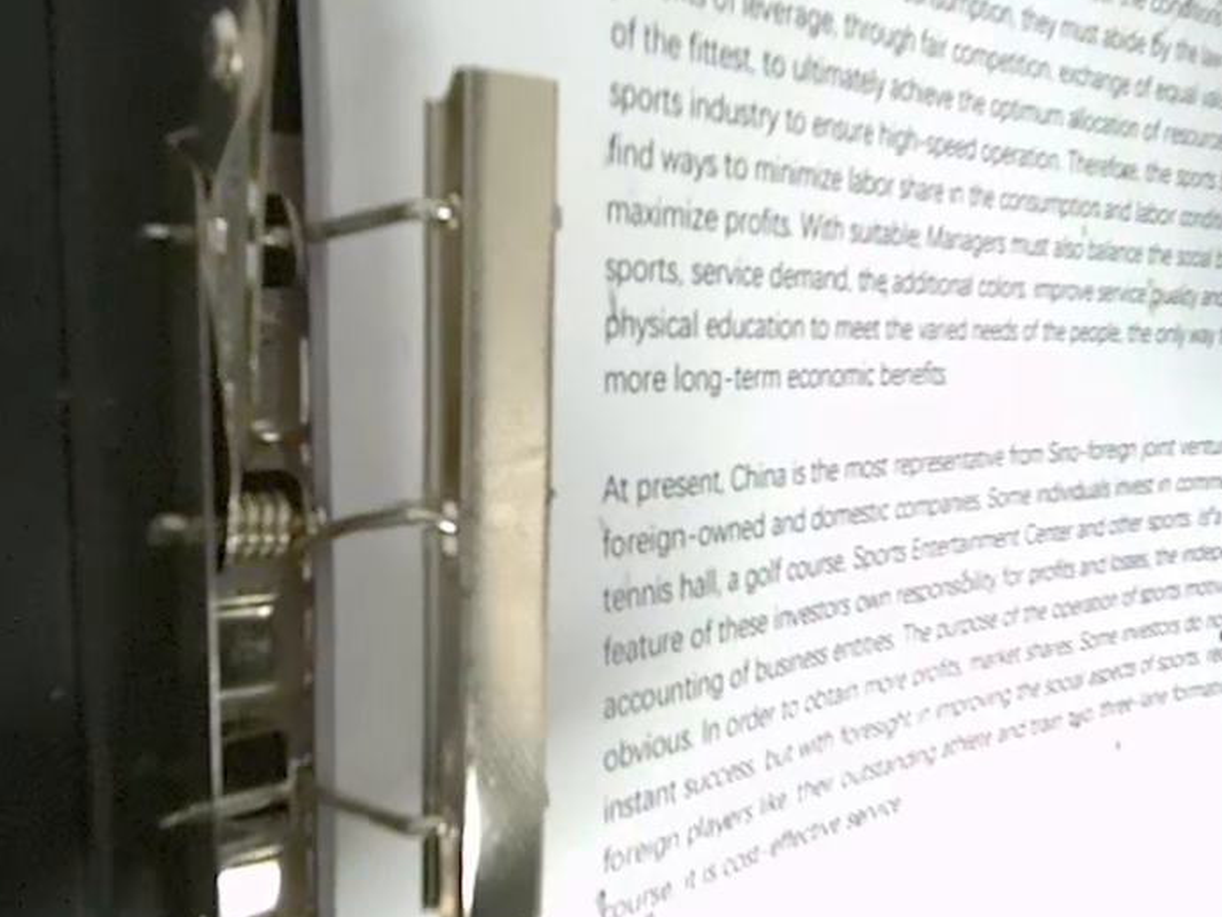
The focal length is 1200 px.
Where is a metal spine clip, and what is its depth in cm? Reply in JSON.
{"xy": [486, 211], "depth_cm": 9.8}
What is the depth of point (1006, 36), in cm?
15.9
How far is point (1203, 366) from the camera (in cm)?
19.3
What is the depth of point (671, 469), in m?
0.138
